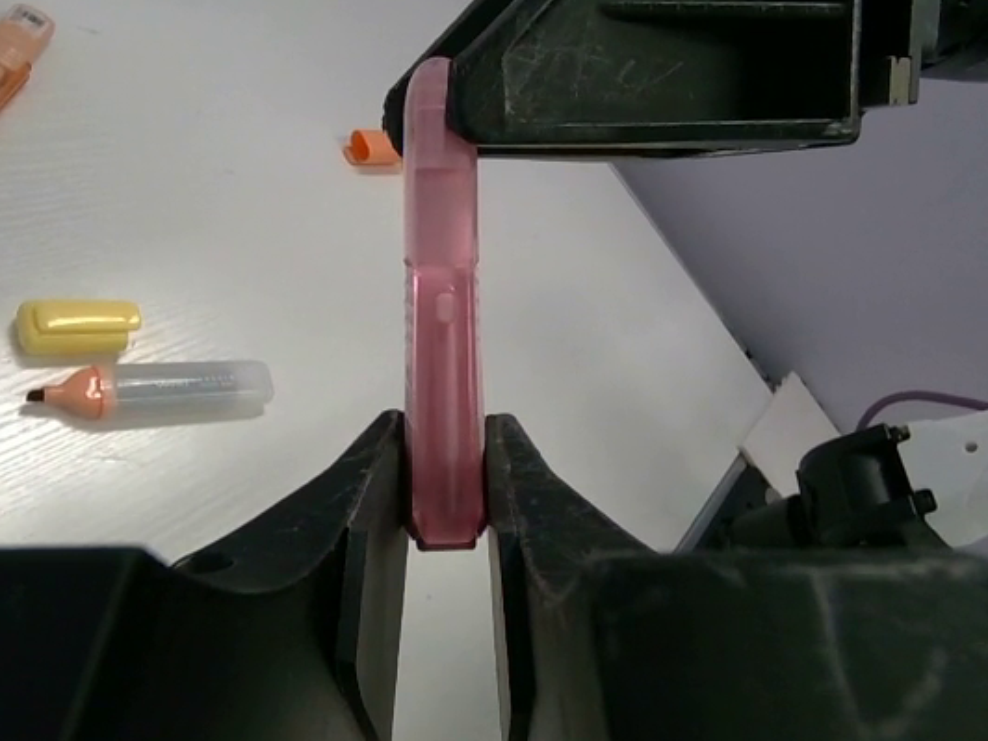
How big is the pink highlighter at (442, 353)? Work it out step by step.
True size: about 8.3 cm
Edge pixels: (435, 60), (447, 548)
Apparent size = sqrt((447 - 435)^2 + (548 - 60)^2) = 488 px
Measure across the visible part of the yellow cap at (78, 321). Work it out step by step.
True size: about 2.2 cm
Edge pixels: (78, 301), (78, 353)
Apparent size = 353 - 301 = 52 px
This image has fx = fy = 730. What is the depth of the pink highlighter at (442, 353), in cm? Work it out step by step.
Depth = focal length * true size / apparent size = 730 * 8.3 / 488 = 12.4 cm
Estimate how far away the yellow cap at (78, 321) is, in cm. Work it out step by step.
Depth = focal length * true size / apparent size = 730 * 2.2 / 52 = 30.9 cm
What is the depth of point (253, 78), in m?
0.464
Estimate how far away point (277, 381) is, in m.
0.365
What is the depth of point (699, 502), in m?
0.549
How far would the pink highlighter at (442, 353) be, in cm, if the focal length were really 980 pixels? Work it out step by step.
Depth = focal length * true size / apparent size = 980 * 8.3 / 488 = 16.7 cm
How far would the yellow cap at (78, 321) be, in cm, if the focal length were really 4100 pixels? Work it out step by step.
Depth = focal length * true size / apparent size = 4100 * 2.2 / 52 = 173.5 cm
